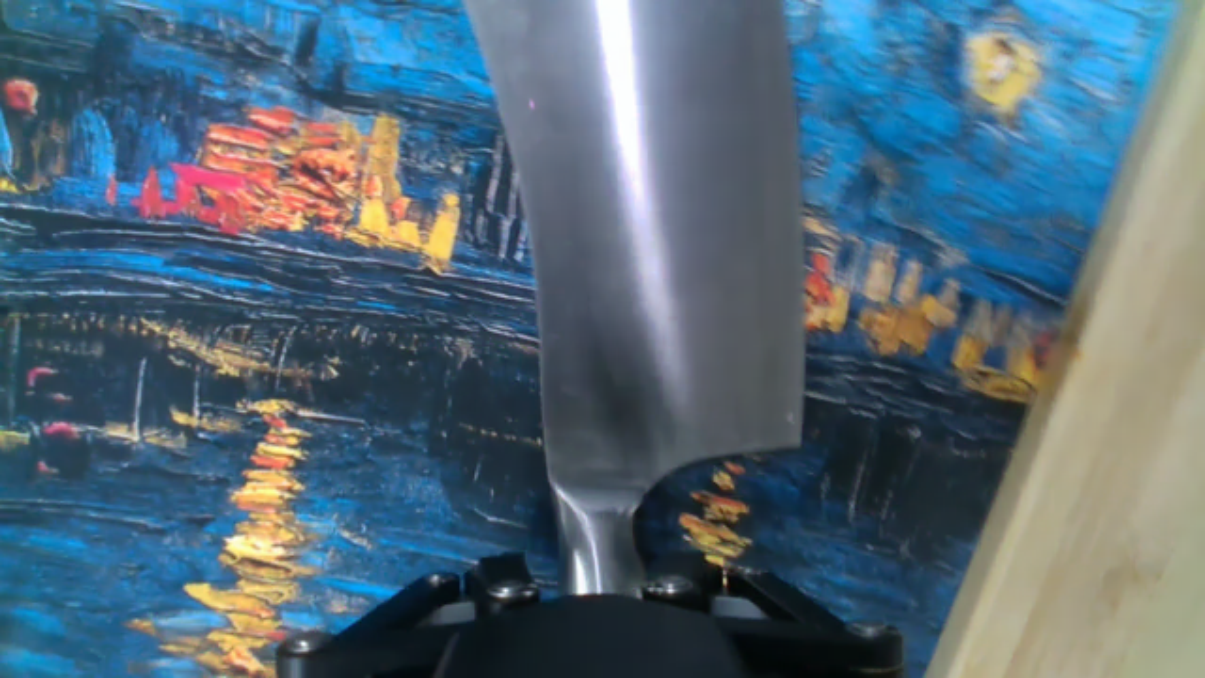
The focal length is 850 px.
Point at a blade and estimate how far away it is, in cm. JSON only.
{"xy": [642, 83], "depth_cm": 23.4}
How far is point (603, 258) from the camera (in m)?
0.245
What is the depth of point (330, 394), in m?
0.250
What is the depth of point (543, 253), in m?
0.246
